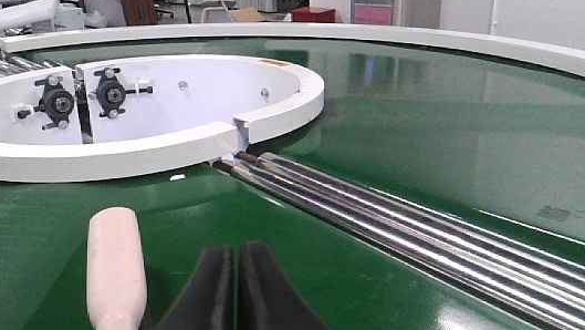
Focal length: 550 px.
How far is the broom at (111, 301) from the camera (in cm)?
34.8
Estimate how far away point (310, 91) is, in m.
0.848
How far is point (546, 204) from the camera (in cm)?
55.1
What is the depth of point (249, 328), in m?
0.094
